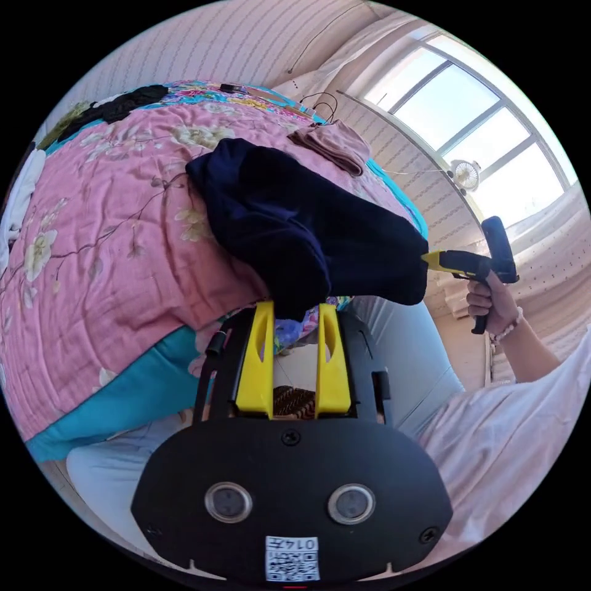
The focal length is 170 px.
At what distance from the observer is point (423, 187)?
3.568 feet

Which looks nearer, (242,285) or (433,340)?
(242,285)

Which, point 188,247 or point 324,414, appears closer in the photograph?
point 324,414

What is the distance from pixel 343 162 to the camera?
1.598 ft

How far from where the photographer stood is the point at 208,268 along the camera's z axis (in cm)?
19.0

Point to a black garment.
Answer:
(117, 104)

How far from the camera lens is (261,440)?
0.044 m

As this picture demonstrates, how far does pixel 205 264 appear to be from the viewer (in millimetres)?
189

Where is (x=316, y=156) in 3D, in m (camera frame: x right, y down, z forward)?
(0.060, -0.489, 0.458)

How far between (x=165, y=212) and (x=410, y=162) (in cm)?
185.0

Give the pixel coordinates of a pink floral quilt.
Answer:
(105,209)

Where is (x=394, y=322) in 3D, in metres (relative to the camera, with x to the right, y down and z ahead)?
(0.189, 0.041, 0.309)

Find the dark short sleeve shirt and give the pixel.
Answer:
(295, 221)

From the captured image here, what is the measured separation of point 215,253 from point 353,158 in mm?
597

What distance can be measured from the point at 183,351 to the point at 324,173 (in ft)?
1.741

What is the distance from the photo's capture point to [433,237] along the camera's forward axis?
1232 millimetres

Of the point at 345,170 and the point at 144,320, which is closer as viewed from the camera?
the point at 144,320

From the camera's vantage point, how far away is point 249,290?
0.699 feet

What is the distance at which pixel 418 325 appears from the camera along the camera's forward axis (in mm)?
289

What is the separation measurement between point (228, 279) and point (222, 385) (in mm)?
158
